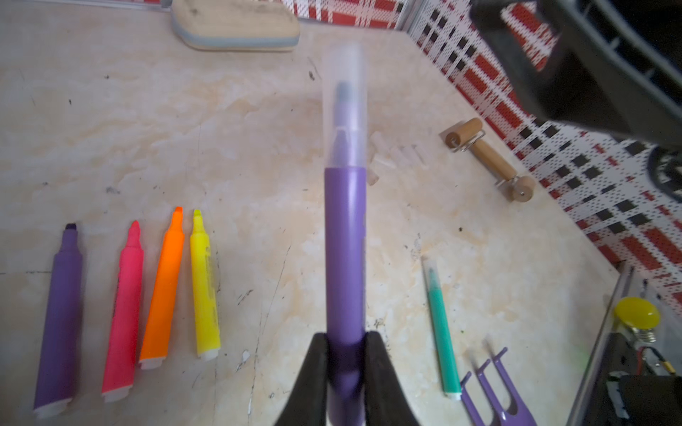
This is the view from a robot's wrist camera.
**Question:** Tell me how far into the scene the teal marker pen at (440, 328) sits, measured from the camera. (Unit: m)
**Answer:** 0.258 m.

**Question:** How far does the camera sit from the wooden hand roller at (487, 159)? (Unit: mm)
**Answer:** 451 mm.

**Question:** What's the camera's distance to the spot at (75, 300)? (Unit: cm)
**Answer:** 17.1 cm.

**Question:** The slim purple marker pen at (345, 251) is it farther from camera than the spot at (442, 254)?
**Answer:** No.

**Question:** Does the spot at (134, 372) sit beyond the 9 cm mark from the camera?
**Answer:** Yes.

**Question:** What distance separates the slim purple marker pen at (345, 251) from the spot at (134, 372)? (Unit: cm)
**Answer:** 20.1 cm.

